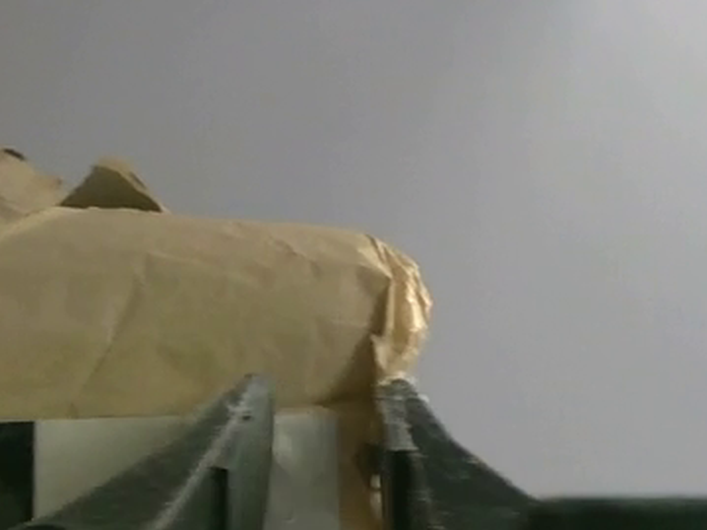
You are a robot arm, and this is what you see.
> For this image, determine the depth of the point at [148, 223]. In mm, please.
~164 millimetres
> What's the distance to the point at [237, 314] from the camera position (mm)?
~157 millimetres
> distance camera the point at [422, 115]
In mm, please.
~554 millimetres
> camera to the point at [438, 363] distance pls
In mm, please.
~517 millimetres
> Is the point at [601, 83] less than 240 millimetres out from the lens?
no
> Estimate the camera's range to the point at [611, 351]. In mm, please.
~541 millimetres
> need distance the point at [422, 115] to the point at [148, 223]
In mm, please.
~413 millimetres
